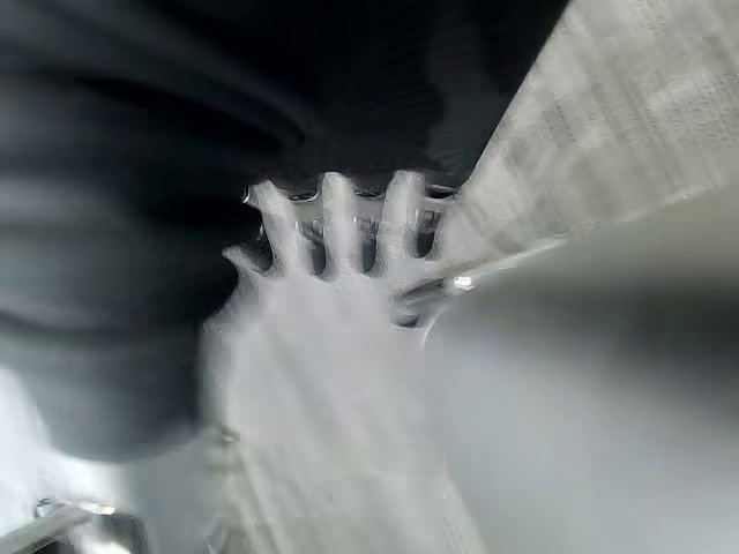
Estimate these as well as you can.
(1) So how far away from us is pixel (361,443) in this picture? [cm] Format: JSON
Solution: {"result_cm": 79.7}
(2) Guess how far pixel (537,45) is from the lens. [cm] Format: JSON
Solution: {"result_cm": 6.5}
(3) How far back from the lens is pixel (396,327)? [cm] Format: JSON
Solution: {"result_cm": 69.3}
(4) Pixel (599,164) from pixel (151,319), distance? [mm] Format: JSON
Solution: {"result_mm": 569}
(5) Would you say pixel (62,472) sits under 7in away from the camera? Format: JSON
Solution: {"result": true}
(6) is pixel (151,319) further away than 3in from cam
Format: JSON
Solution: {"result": false}
